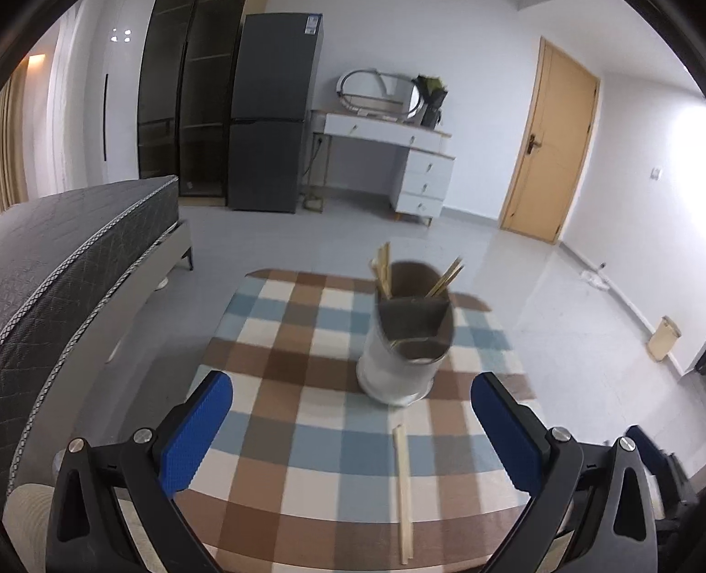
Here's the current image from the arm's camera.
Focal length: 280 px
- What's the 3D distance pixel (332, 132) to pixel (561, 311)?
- 1.79 metres.
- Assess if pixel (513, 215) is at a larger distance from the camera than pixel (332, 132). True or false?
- True.
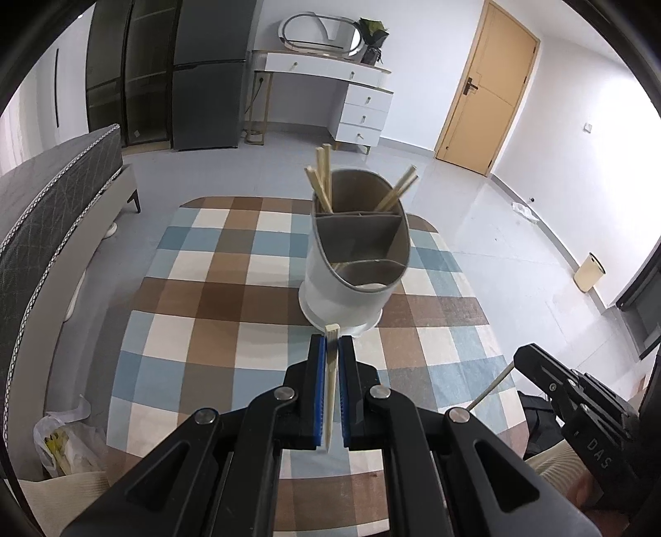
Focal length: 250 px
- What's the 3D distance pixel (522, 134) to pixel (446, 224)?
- 2.14 metres.
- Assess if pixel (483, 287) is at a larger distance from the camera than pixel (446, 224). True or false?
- False.
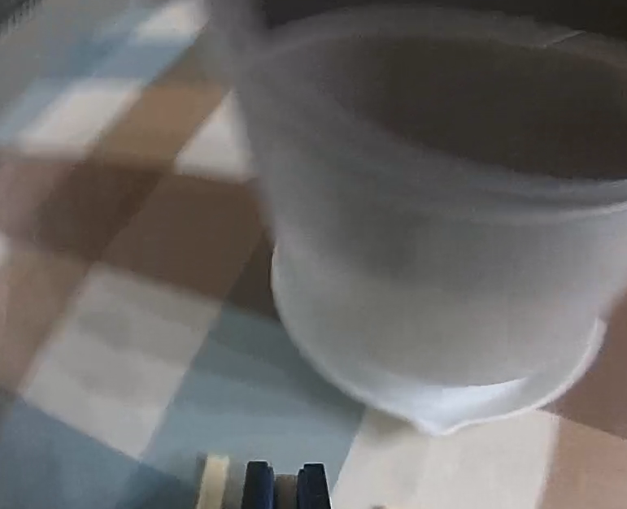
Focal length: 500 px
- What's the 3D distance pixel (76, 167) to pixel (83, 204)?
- 0.03 metres.
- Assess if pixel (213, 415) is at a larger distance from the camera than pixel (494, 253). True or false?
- True.
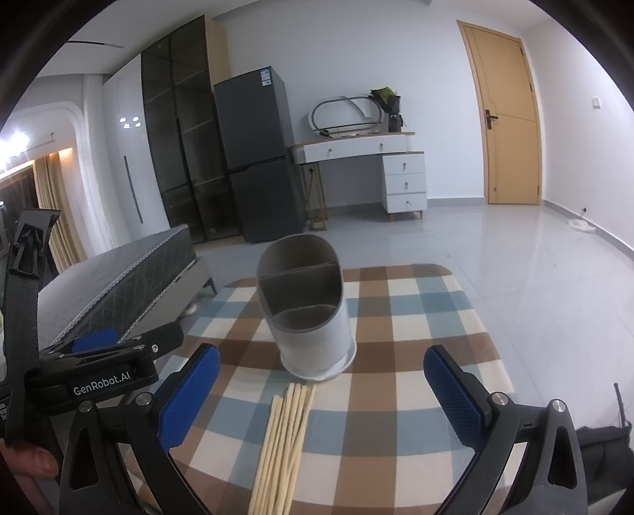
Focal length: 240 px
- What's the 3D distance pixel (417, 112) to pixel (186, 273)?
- 2.24 metres.
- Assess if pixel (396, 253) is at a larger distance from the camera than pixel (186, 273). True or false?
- True.
